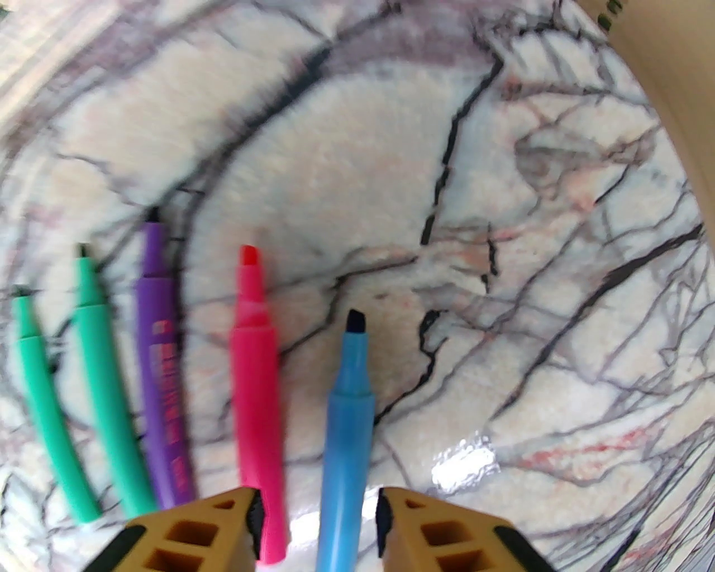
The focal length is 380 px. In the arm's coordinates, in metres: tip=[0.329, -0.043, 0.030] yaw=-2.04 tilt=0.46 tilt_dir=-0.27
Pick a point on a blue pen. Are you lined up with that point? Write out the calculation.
Blue pen: pixel (351, 402)
Going straight down, the gripper lands at: (335, 446)
Offset right in the picture ≈ 0.005 m
Offset up in the picture ≈ 0.014 m
Picture right, in the arm's axes = (cos(yaw), sin(yaw)) = (cos(-2.04), sin(-2.04)) = (-0.452, -0.892)
Picture up, in the arm's axes = (-sin(yaw), cos(yaw)) = (0.892, -0.452)
Move = offset right × picture right + offset up × picture up = 0.005 × (-0.452, -0.892) + 0.014 × (0.892, -0.452) = (0.010, -0.011) m
Target = tip + move = (0.329, -0.043) + (0.010, -0.011) = (0.339, -0.054) m
Distance to move = √(0.010² + (-0.011)²) = 0.015 m
Lined up (within 0.02 m)? 0.015 < 0.02, so yes
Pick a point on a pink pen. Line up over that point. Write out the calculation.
Pink pen: pixel (254, 344)
Going straight down, the gripper lands at: (335, 446)
Offset right in the picture ≈ -0.025 m
Offset up in the picture ≈ 0.031 m
Picture right, in the arm's axes = (cos(yaw), sin(yaw)) = (cos(-2.04), sin(-2.04)) = (-0.452, -0.892)
Picture up, in the arm's axes = (-sin(yaw), cos(yaw)) = (0.892, -0.452)
Move = offset right × picture right + offset up × picture up = -0.025 × (-0.452, -0.892) + 0.031 × (0.892, -0.452) = (0.039, 0.008) m
Target = tip + move = (0.329, -0.043) + (0.039, 0.008) = (0.368, -0.035) m
Distance to move = √(0.039² + 0.008²) = 0.040 m
Lined up already (within 0.02 m)? 0.040 ≥ 0.02, so no
